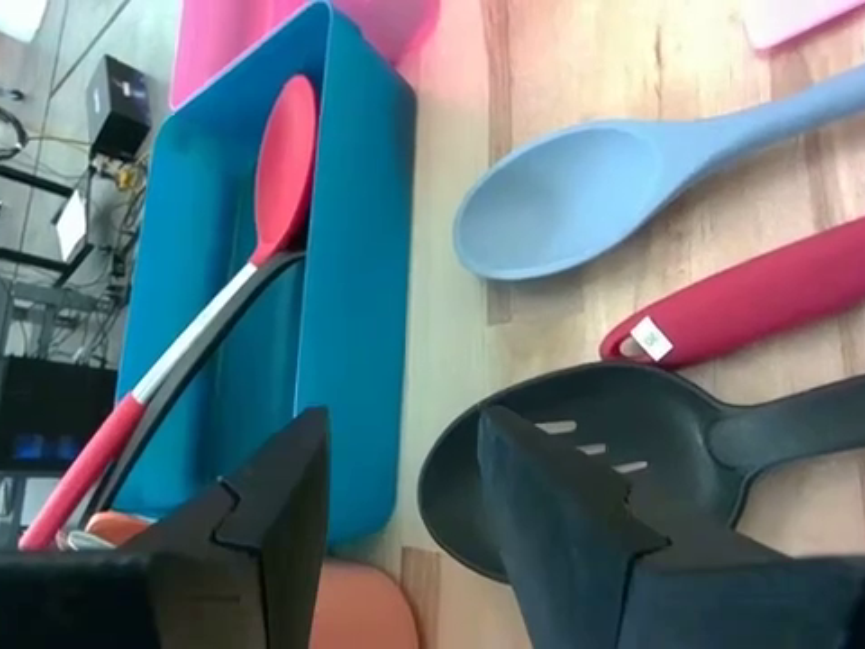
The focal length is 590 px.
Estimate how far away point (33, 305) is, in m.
2.816
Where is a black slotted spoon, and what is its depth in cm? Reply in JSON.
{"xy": [691, 442], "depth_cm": 17.5}
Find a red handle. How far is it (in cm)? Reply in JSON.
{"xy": [806, 280], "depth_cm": 15.9}
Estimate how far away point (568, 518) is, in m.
0.071
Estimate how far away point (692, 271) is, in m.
0.195
